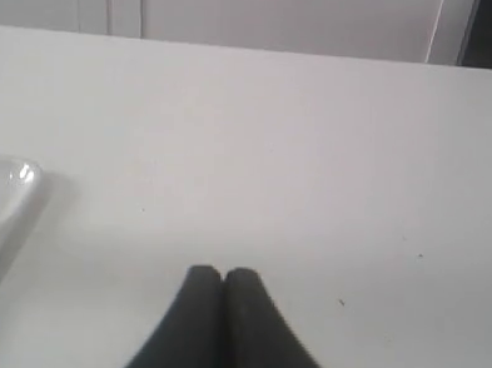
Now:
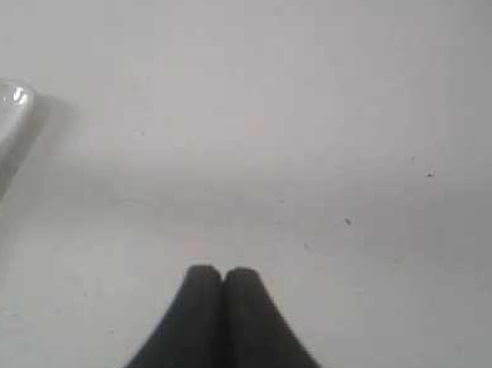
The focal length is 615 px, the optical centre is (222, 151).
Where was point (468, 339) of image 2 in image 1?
out of view
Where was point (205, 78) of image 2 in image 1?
[204, 155]
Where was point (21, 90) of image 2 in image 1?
[28, 168]
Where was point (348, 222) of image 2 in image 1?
[341, 302]
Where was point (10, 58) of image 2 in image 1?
[17, 134]
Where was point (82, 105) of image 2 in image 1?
[84, 182]
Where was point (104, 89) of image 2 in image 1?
[106, 165]
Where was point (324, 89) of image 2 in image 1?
[318, 167]
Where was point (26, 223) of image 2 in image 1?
[29, 301]
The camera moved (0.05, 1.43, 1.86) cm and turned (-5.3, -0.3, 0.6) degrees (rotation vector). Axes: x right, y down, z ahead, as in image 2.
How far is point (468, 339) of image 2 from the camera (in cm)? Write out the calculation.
Match in image 1: out of view, so can't triangulate
Depth by eye ~ 30.3 cm
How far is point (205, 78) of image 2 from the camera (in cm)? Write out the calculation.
Match in image 1: (204, 155)
Lens distortion: small
Without the rotation = (204, 155) rotated by (5.3, 0.3, -0.6) degrees = (207, 98)
Parallax in y = 98 - 78 = 20 px
Pixels from centre = 98 - 151 = -53 px
Depth = (focal length * move down - pixels from centre * move ahead) / parallax = (615 * 1.43 - (-53) * 1.86) / 20 = (879.45 - (-98.58)) / 20 = 978.03 / 20 = 48.9 cm
